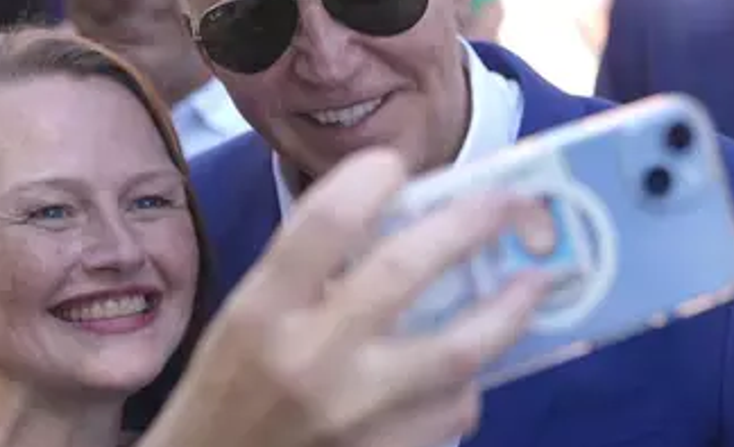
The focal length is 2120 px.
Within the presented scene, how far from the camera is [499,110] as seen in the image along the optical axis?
2.29 meters

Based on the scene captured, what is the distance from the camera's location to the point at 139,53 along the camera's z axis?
12.6ft

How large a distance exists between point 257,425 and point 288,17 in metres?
1.03

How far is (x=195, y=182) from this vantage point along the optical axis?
253cm

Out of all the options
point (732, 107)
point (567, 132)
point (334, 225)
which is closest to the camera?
point (334, 225)

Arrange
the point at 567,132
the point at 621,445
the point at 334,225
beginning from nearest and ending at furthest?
the point at 334,225 → the point at 567,132 → the point at 621,445

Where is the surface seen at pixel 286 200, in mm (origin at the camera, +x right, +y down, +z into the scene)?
(-91, -26, 2393)

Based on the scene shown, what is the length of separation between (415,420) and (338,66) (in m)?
1.03

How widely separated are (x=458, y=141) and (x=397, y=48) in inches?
6.9

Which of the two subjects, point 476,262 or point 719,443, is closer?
point 476,262

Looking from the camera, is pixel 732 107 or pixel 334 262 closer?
pixel 334 262

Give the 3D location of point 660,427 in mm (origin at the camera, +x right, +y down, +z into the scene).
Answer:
(287, 199, 2084)

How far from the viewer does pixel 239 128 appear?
11.9 feet

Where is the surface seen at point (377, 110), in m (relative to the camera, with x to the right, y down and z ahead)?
(0.01, -0.11, 2.15)

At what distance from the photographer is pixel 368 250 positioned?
44.2 inches

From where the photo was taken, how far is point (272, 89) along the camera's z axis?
7.10 ft

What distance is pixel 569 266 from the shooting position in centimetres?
127

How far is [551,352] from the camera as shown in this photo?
1283 millimetres

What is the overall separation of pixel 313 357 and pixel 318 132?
1092 mm

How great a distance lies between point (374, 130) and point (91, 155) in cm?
31

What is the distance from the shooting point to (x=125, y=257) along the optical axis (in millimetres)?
2174

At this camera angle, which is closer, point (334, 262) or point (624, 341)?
point (334, 262)

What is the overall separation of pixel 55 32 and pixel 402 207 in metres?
1.34
